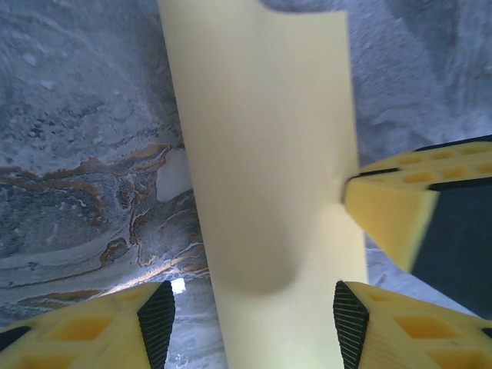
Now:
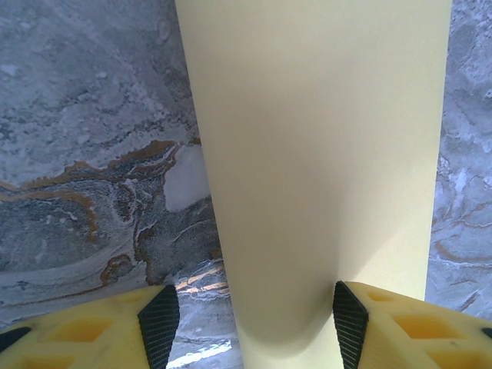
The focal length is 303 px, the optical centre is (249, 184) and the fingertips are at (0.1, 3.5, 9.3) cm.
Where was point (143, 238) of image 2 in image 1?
[137, 224]
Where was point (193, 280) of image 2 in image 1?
[175, 262]
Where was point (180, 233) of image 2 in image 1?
[166, 220]
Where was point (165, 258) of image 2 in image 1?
[154, 242]
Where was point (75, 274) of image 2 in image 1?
[79, 255]
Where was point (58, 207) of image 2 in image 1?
[71, 195]
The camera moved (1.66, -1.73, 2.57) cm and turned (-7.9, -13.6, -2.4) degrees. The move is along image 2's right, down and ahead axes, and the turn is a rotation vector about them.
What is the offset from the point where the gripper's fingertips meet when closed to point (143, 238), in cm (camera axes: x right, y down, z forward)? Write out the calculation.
In image 1: (137, 224)
Lens distortion: small
Without the rotation = (137, 224) rotated by (7.9, 13.6, 2.4) degrees = (213, 178)
Parallax in x = 213 - 143 = 70 px
Pixels from centre = 213 - 249 = -36 px
Depth = (focal length * move right - pixels from centre * move ahead) / parallax = (303 * 1.66 - (-36) * 2.57) / 70 = (502.98 - (-92.52)) / 70 = 595.5 / 70 = 8.5 cm
Right of the camera = (x - centre x) * depth / focal length = (143 - 249) * 8.5 / 303 = -3.0 cm
Down from the camera = (y - centre y) * depth / focal length = (238 - 184) * 8.5 / 303 = 1.5 cm
Offset = (right, down, depth) - fingertips = (-3.0, 1.5, 8.5) - (0.1, 3.5, 9.3) = (-3.1, -2.0, -0.8) cm
If I closed now, would that point be between the fingertips? no
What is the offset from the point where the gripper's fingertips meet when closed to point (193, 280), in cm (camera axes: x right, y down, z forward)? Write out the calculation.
In image 1: (175, 262)
Lens distortion: small
Without the rotation = (175, 262) rotated by (7.9, 13.6, 2.4) degrees = (247, 215)
Parallax in y = 215 - 280 = -65 px
Pixels from centre = 215 - 184 = 31 px
Depth = (focal length * move down - pixels from centre * move ahead) / parallax = (303 * (-1.73) - 31 * 2.57) / (-65) = (-524.19 - 79.67) / (-65) = -603.86 / (-65) = 9.3 cm
Right of the camera = (x - centre x) * depth / focal length = (193 - 249) * 9.3 / 303 = -1.7 cm
Down from the camera = (y - centre y) * depth / focal length = (280 - 184) * 9.3 / 303 = 2.9 cm
Offset = (right, down, depth) - fingertips = (-1.7, 2.9, 9.3) - (0.1, 3.5, 9.3) = (-1.8, -0.6, 0.0) cm
If I closed now, would that point be between the fingertips? yes
